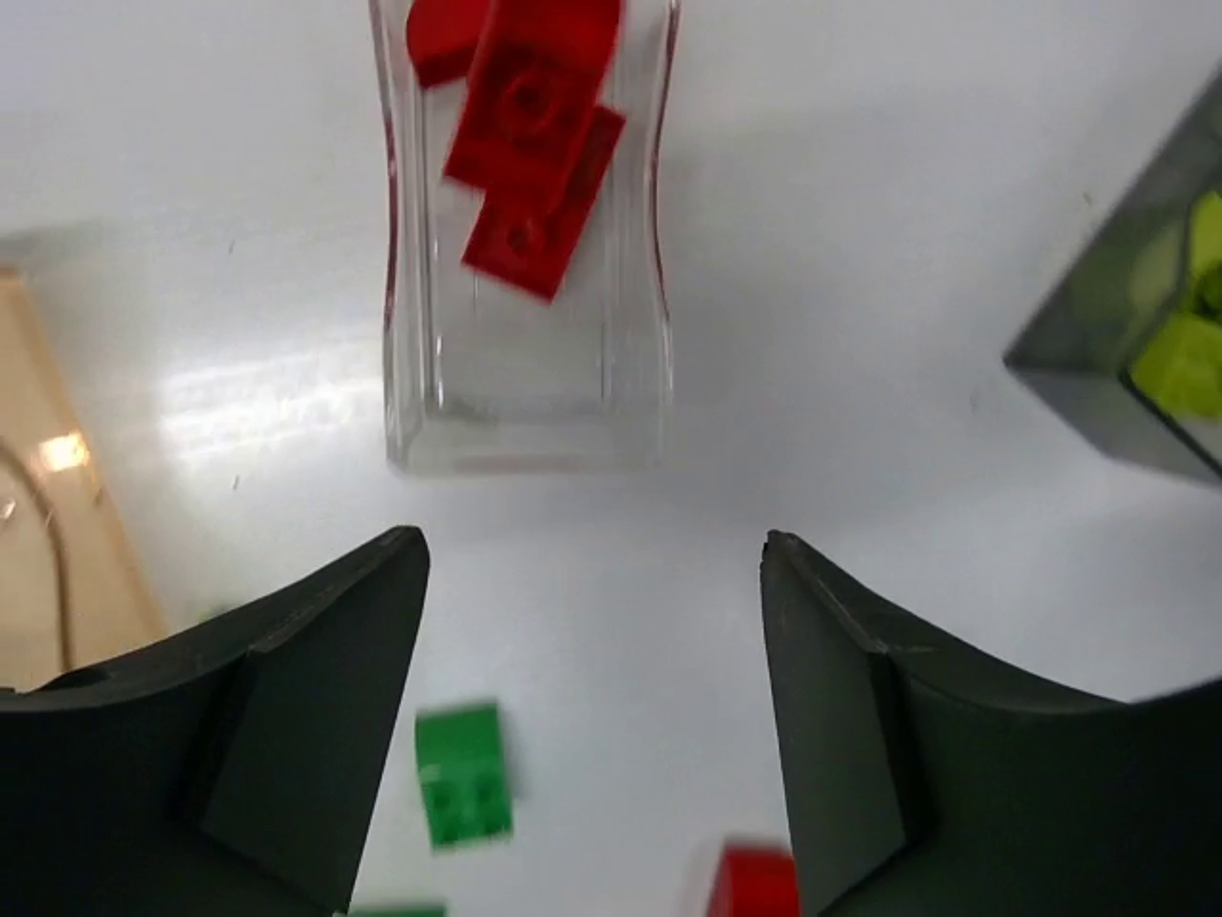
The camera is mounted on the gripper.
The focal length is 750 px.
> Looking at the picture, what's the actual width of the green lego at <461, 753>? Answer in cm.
Best guess: 3.0 centimetres.
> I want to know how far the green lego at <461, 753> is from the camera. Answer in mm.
It's about 278 millimetres away.
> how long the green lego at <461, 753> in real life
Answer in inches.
around 1.9 inches
